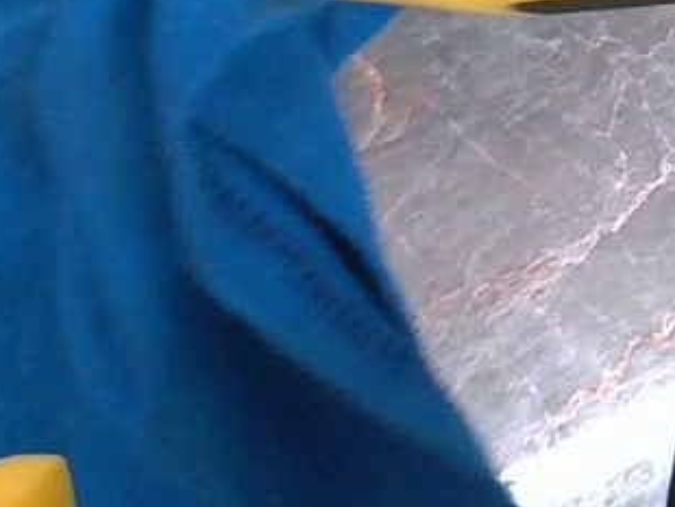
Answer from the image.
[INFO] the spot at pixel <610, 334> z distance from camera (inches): 6.7
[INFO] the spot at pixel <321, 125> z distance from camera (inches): 5.9
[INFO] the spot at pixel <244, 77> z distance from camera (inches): 5.6
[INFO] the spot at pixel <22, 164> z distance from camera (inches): 5.8
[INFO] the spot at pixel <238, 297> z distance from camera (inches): 5.8
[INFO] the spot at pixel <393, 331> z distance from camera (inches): 6.1
